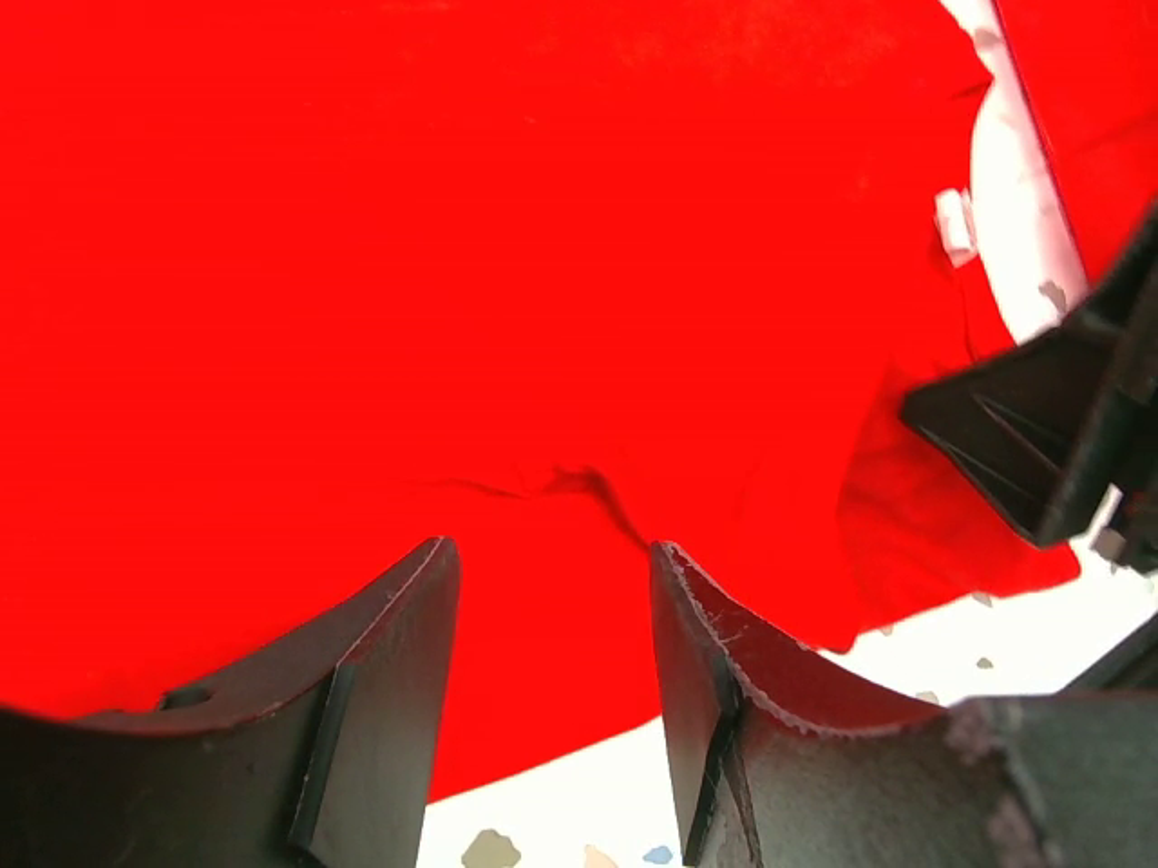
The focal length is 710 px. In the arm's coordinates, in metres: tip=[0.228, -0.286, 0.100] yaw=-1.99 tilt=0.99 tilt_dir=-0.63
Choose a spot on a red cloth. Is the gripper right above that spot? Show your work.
Red cloth: at (359, 266)
Spot straight below the gripper: (479, 544)
Gap right in the picture ≈ -0.041 m
Gap up in the picture ≈ 0.089 m
Picture right, in the arm's axes = (cos(yaw), sin(yaw)) = (cos(-1.99), sin(-1.99)) = (-0.407, -0.913)
Picture up, in the arm's axes = (-sin(yaw), cos(yaw)) = (0.913, -0.407)
Move = gap right × picture right + gap up × picture up = -0.041 × (-0.407, -0.913) + 0.089 × (0.913, -0.407) = (0.098, 0.001) m
New position = tip + move = (0.228, -0.286) + (0.098, 0.001) = (0.326, -0.285) m
Distance to move = √(0.098² + 0.001²) = 0.098 m
Lined up (within 0.02 m)? 0.098 ≥ 0.02, so no
